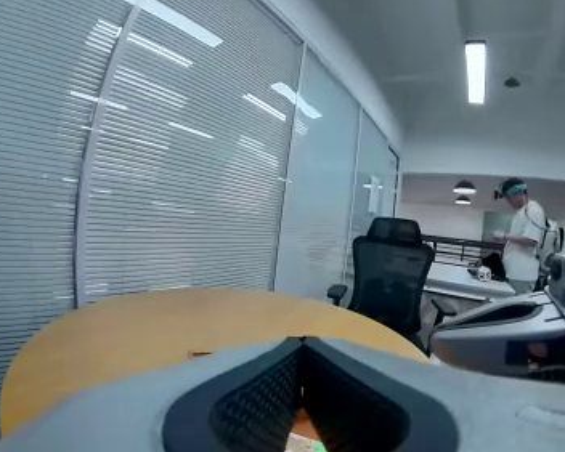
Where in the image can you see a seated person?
no seated person in this image
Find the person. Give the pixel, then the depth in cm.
column 517, row 223, 142 cm
